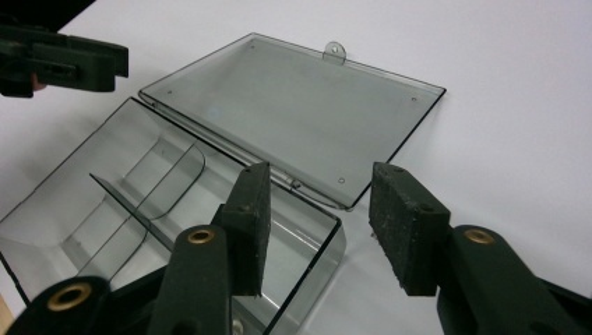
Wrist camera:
what is distance between the spot at pixel column 425, row 158 and the lid located at column 293, row 105
(Unit: millimetres) Roughly is fine.
Answer: 104 mm
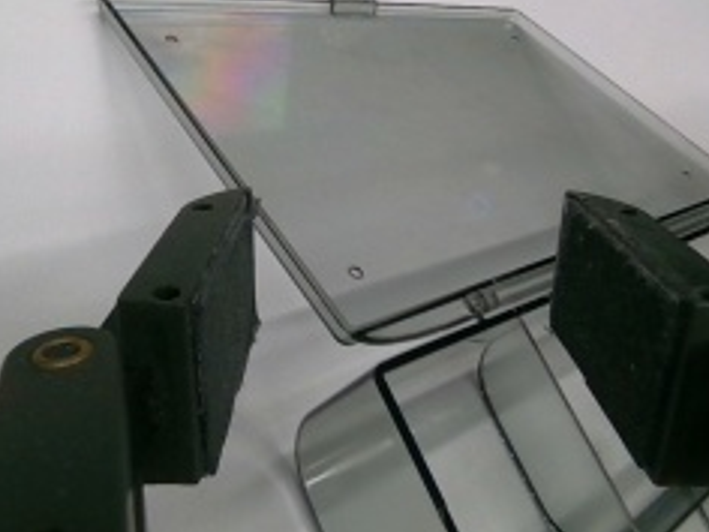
what is distance between the spot at pixel column 79, row 187 and the spot at pixel column 401, row 55
(Unit: millimetres) Roughly is fine.
Answer: 124 mm
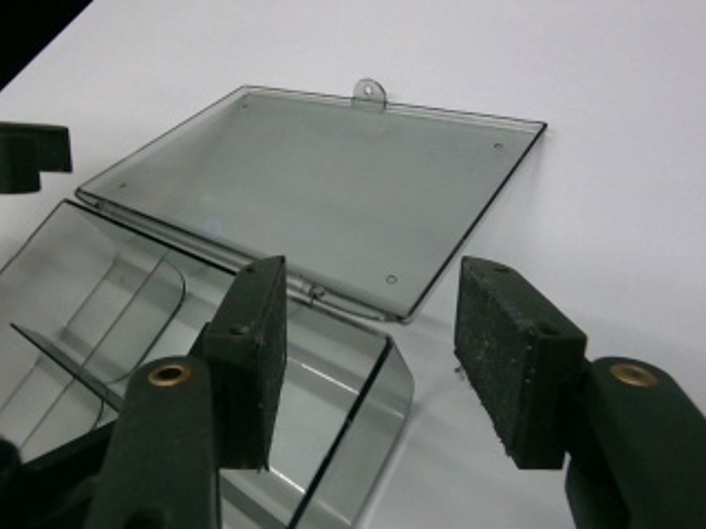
what is distance between the spot at pixel column 629, row 102 and the spot at pixel column 265, row 344
(Unit: millimetres) Roughly is fine.
Answer: 200 mm
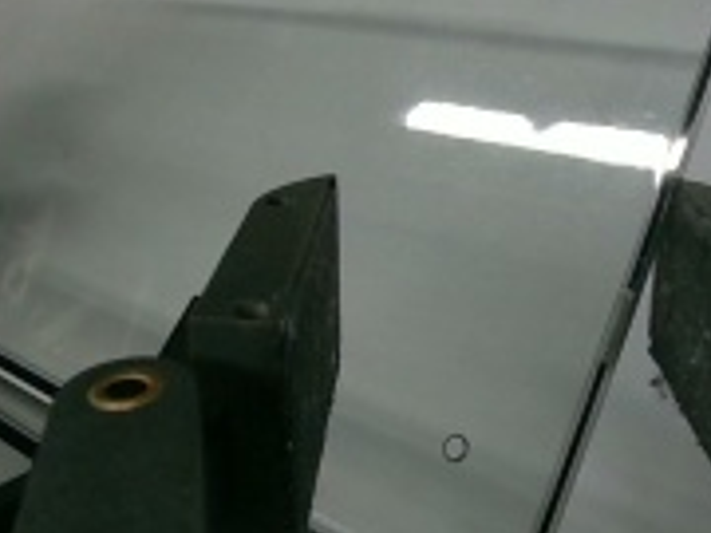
what is distance between the spot at pixel column 353, row 238 and the lid located at column 381, row 76
(Unit: millimetres) Roughly is fine.
Answer: 40 mm
